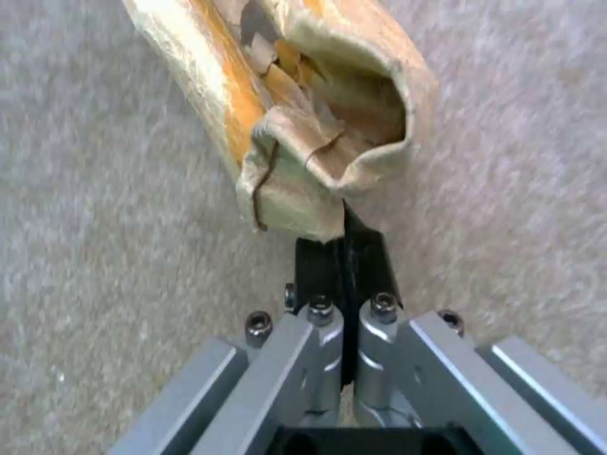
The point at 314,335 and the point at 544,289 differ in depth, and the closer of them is the point at 314,335.
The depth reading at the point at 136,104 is 7.1 inches.
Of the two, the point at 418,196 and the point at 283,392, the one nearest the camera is the point at 283,392.
